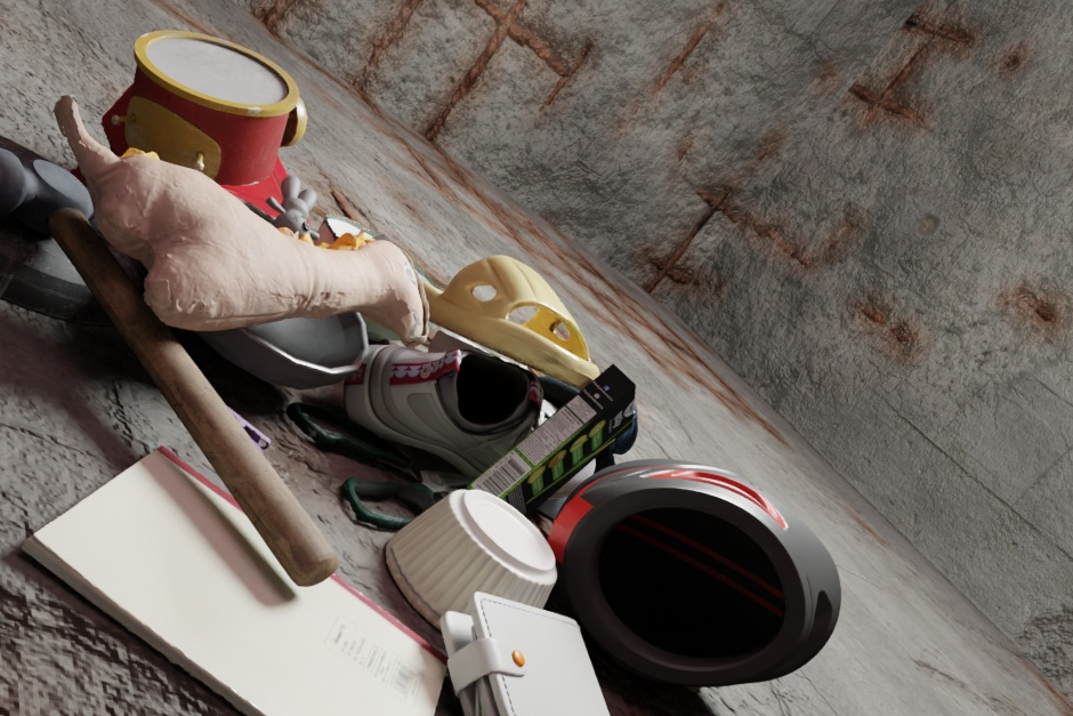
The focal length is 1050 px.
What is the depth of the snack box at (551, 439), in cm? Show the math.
Edges: (497, 496), (633, 382)
True size parallel to the image plane ≈ 13.9 cm
Size in pixels = √((633 - 497)² + (496 - 382)²) = 177 px
Depth = focal length · true size / size in pixels = 1050 · 13.9 / 177 = 82.5 cm
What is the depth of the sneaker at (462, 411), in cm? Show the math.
Edges: (365, 349), (537, 427)
True size parallel to the image plane ≈ 15.5 cm
Size in pixels = √((537 - 365)² + (427 - 349)²) = 189 px
Depth = focal length · true size / size in pixels = 1050 · 15.5 / 189 = 86.1 cm
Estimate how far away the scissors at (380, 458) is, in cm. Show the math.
Edges: (287, 406), (449, 491)
True size parallel to the image plane ≈ 14.1 cm
Size in pixels = √((449 - 287)² + (491 - 406)²) = 183 px
Depth = focal length · true size / size in pixels = 1050 · 14.1 / 183 = 80.9 cm
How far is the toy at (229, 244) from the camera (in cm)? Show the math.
Edges: (73, 152), (425, 315)
True size parallel to the image plane ≈ 25.8 cm
Size in pixels = √((425 - 73)² + (315 - 152)²) = 388 px
Depth = focal length · true size / size in pixels = 1050 · 25.8 / 388 = 69.8 cm
